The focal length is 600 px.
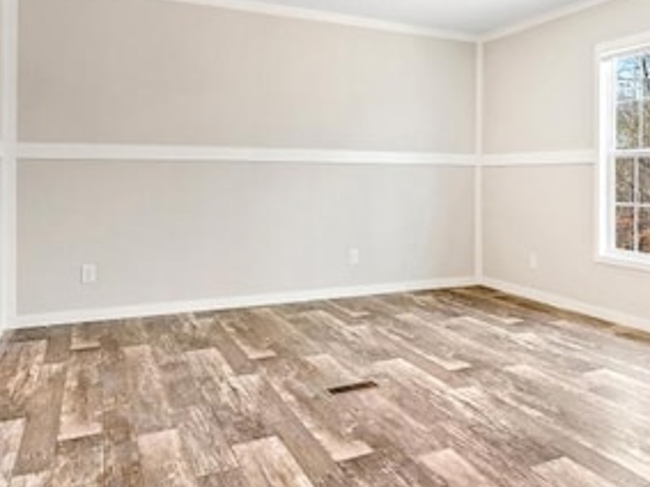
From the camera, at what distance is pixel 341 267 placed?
5326 mm

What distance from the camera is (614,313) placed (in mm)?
4248

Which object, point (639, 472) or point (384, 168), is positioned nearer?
point (639, 472)

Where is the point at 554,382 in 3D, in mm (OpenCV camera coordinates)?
(1219, 717, 3071)

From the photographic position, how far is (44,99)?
4.41m

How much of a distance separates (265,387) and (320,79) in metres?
2.85

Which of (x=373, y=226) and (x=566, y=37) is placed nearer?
(x=566, y=37)

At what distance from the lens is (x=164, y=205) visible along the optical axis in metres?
4.76

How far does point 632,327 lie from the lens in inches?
160

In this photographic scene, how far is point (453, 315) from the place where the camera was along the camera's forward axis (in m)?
4.58

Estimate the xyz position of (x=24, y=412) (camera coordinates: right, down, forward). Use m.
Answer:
(-1.31, 0.73, 3.03)

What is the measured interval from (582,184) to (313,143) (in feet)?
7.42

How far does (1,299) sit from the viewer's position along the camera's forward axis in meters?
4.35

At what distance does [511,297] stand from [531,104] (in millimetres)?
1723

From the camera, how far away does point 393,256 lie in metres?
5.50

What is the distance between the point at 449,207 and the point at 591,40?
2056mm

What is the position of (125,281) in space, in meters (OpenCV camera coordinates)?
(-1.41, 0.24, 4.71)

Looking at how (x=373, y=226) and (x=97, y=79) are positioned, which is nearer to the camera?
(x=97, y=79)

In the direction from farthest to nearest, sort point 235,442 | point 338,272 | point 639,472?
point 338,272 → point 235,442 → point 639,472

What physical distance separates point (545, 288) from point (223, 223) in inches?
107

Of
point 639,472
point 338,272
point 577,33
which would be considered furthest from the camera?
point 338,272

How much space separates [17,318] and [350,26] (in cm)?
336

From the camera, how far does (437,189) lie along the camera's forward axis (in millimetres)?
5613
